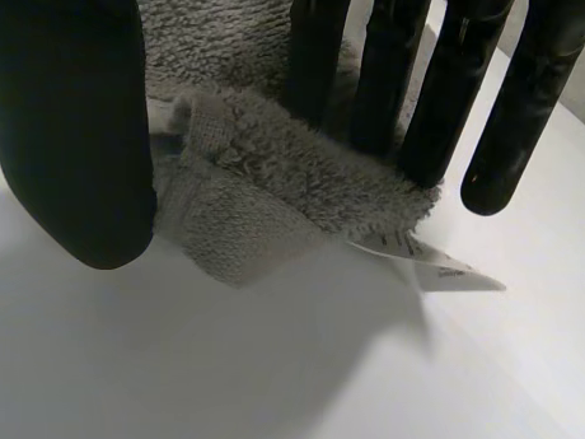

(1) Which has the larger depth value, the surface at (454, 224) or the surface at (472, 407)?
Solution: the surface at (454, 224)
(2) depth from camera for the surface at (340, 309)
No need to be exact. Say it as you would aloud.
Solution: two hundred eighty-four millimetres
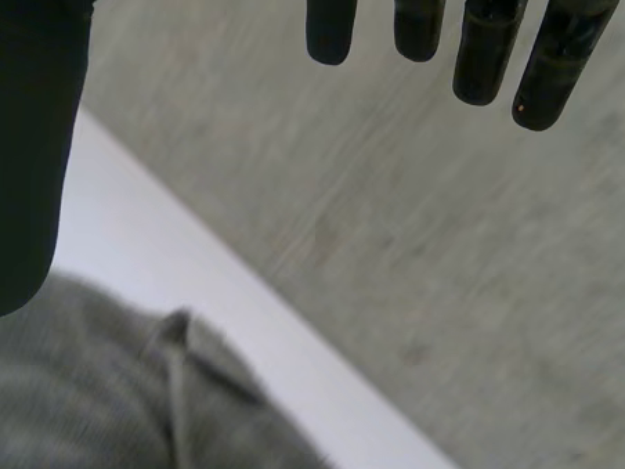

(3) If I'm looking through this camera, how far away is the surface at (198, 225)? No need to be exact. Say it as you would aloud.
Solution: seven hundred forty-five millimetres
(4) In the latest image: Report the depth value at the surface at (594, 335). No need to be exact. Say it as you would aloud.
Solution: five hundred seventy-seven millimetres
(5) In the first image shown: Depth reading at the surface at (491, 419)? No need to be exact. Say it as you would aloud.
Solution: two hundred eighty-six millimetres
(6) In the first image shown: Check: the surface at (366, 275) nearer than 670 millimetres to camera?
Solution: yes
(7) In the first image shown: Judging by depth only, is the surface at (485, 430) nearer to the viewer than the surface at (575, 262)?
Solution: yes
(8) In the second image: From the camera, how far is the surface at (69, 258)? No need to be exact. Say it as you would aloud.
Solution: five hundred thirteen millimetres
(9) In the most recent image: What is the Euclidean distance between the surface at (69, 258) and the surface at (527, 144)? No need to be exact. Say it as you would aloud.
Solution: four hundred eighty-nine millimetres
